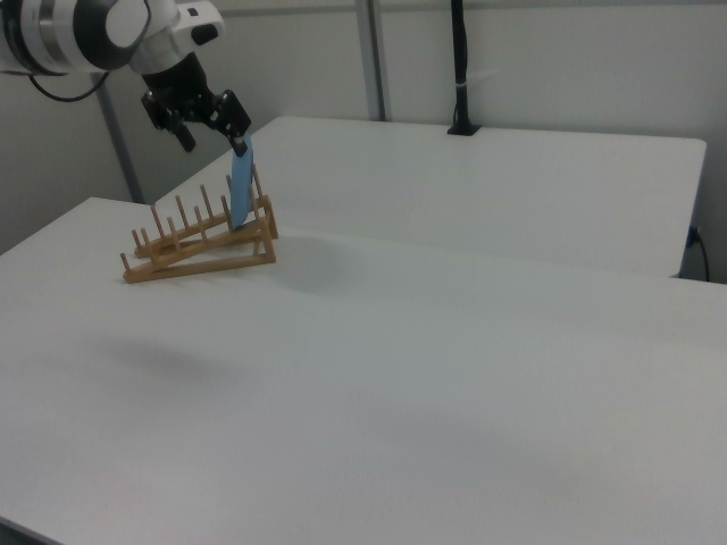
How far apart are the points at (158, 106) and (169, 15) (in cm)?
16.7
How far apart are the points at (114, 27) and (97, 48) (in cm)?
2.9
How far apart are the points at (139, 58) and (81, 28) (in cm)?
12.9
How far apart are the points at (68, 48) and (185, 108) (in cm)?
22.6
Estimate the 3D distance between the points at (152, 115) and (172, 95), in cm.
10.1
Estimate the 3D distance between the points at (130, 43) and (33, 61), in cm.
11.0
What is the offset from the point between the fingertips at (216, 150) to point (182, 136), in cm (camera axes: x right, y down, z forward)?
-4.8, -1.9, -0.8
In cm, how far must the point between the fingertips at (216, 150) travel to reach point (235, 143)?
5.6
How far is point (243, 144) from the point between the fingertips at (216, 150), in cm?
5.9
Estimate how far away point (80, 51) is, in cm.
72.9
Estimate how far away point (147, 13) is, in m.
0.779
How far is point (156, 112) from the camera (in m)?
0.976
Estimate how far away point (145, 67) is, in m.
0.855
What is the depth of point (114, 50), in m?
0.745
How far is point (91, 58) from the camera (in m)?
0.738
